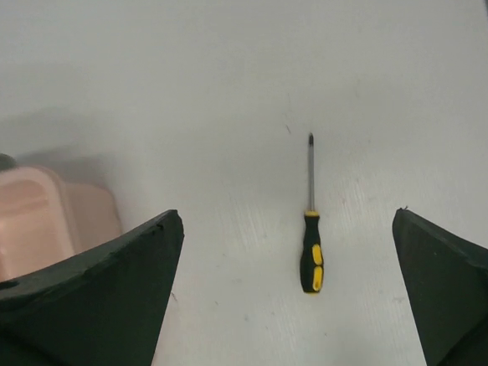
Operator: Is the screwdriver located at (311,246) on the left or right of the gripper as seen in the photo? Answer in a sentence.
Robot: Relative to the end effector, the screwdriver located at (311,246) falls on the right.
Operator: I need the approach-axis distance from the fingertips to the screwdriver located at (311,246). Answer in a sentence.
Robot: Along the gripper's pointing direction, the screwdriver located at (311,246) lies ahead of the fingertips by 138 mm.
